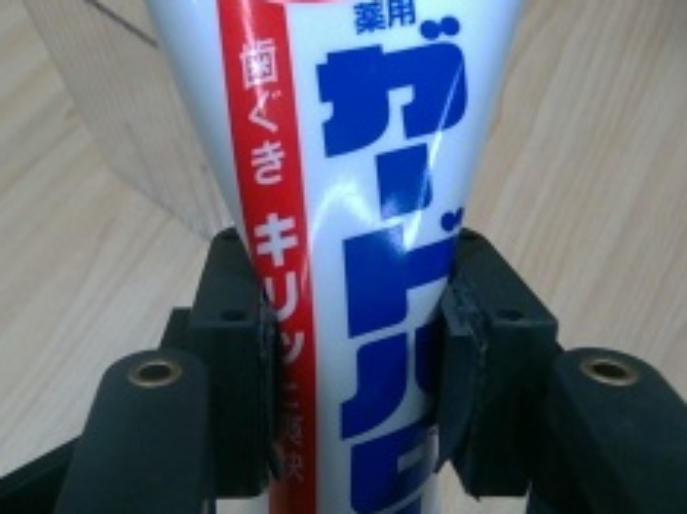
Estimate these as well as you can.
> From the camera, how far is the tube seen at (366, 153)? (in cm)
Approximately 8.2 centimeters.
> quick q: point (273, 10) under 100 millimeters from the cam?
Yes.
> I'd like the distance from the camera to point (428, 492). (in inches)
Its depth is about 4.0 inches.
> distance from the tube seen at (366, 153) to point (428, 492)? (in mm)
My estimate is 56 millimeters.
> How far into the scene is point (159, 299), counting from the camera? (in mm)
Point (159, 299) sits about 256 millimeters away.
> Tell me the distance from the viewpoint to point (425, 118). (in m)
The depth is 0.083 meters.
